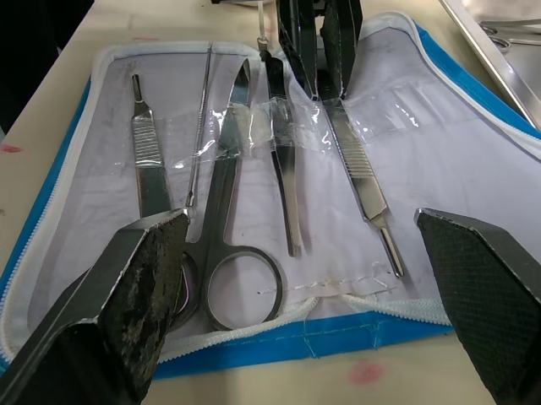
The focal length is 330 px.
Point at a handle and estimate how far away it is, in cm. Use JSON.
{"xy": [397, 263], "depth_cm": 9.4}
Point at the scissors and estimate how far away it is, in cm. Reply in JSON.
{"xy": [209, 253], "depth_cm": 9.6}
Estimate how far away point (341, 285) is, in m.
0.090
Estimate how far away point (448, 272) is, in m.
0.084
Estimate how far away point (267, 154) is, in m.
0.122
